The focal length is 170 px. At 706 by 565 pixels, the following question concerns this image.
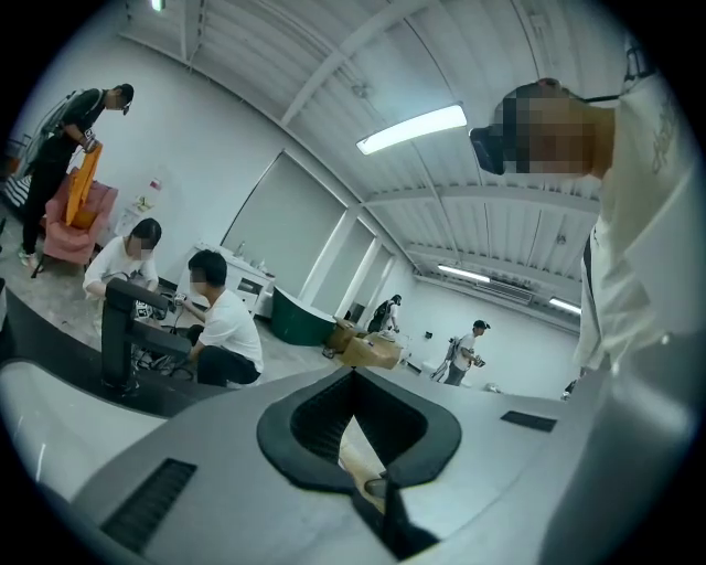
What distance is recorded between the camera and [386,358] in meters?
2.419

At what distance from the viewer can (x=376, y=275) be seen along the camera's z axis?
4145 millimetres

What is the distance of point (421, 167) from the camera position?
1.597m

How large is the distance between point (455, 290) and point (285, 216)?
434.1 centimetres

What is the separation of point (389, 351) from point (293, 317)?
164.8 cm

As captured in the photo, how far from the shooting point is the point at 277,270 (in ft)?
8.729

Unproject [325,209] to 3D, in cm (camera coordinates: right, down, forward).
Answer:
(-48.9, -134.7, 289.8)

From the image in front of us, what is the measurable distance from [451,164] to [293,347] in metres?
3.199

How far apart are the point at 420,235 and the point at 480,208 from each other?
1.621 m

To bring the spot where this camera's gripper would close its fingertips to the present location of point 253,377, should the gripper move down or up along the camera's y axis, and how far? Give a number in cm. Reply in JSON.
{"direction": "down", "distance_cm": 60.0}

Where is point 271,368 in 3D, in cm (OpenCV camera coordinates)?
(-85.6, 91.6, 155.0)

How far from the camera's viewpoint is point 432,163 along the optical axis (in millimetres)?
1688

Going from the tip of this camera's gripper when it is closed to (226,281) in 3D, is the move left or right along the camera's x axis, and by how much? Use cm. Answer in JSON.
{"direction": "left", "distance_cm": 149.2}

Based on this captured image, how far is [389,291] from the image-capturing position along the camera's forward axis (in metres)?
4.326

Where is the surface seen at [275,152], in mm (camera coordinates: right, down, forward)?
(-1197, -2007, 2054)

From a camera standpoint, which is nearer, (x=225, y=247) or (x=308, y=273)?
(x=225, y=247)

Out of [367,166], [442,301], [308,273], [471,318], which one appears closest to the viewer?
[367,166]

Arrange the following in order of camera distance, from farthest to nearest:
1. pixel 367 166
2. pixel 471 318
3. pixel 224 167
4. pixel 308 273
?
pixel 471 318 → pixel 308 273 → pixel 367 166 → pixel 224 167

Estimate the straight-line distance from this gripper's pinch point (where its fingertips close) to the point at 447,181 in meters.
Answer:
2.521

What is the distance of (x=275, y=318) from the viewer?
2.261 meters

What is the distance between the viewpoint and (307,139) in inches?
80.01

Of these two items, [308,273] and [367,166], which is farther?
[308,273]

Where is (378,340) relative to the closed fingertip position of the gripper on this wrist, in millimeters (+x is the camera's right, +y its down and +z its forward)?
(449, 961, 2659)

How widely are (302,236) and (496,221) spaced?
10.174 ft

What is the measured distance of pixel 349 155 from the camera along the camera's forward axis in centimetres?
222.4

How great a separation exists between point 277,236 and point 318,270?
3.074 ft

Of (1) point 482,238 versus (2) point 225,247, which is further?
(1) point 482,238
